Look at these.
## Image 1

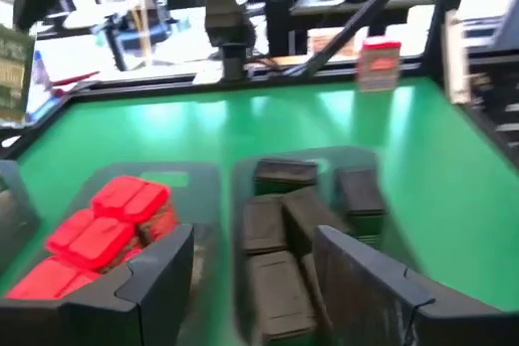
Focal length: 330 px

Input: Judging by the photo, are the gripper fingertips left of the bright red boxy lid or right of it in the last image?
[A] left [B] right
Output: B
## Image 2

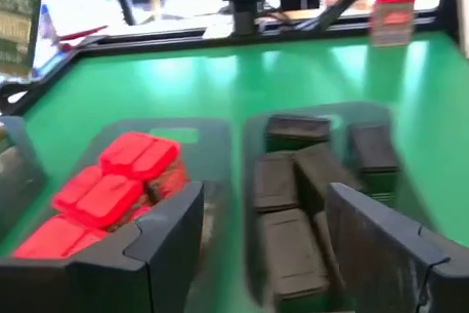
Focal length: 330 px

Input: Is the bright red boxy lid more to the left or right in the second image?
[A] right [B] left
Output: B
